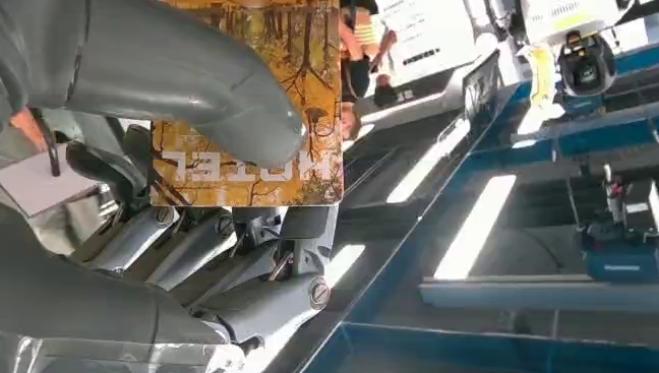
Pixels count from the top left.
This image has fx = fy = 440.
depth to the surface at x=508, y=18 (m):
1.9
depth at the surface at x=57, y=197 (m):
1.4
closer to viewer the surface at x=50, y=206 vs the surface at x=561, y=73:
surface at x=50, y=206
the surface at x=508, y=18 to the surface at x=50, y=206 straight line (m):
1.9
